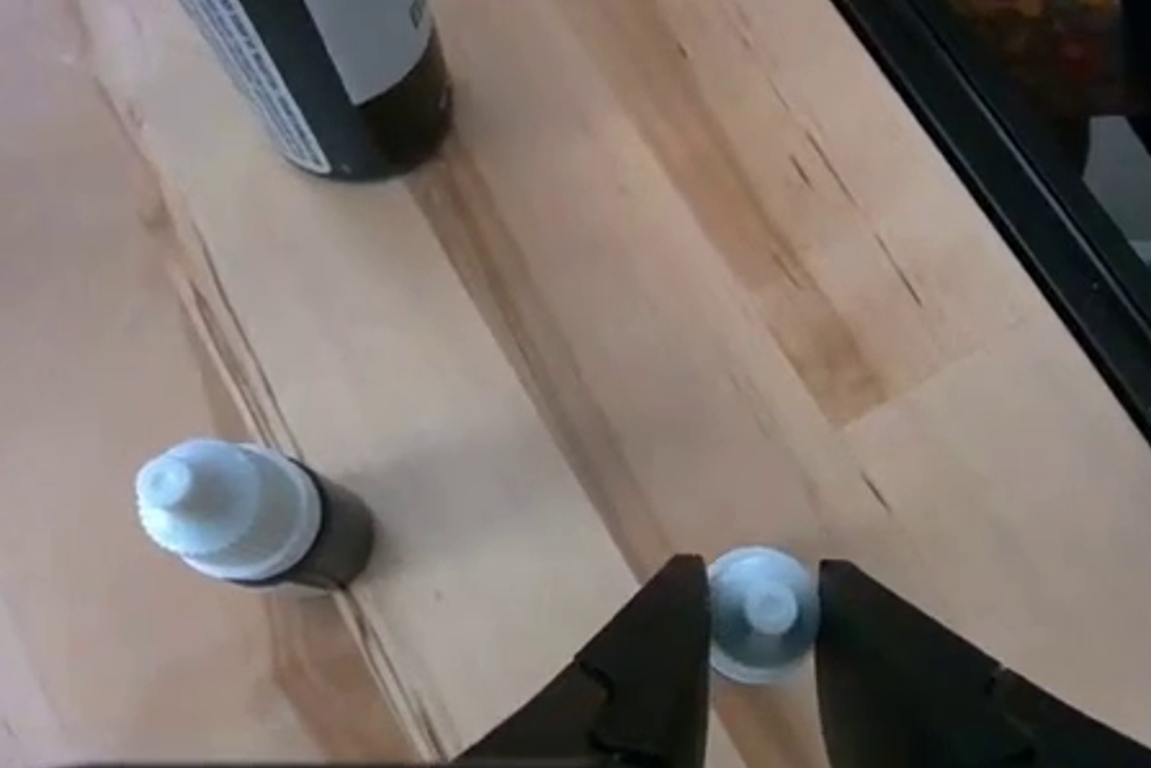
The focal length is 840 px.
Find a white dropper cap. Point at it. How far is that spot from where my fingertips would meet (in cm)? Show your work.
Where the fingertips would meet: at (779, 603), depth ≈ 11.0 cm
White dropper cap: at (227, 501), depth ≈ 9.6 cm
Ahead = object depth - fingertip depth = 9.6 - 11.0 = -1.4 cm
Right of the fingertips ≈ -6.5 cm
Down from the fingertips ≈ -1.4 cm
Total distance = √(ahead² + right² + down²) = √((-1.4)² + (-6.5)² + (-1.4)²) = 6.8 cm
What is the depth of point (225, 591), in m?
0.136
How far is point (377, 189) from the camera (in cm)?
15.4
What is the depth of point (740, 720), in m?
0.138
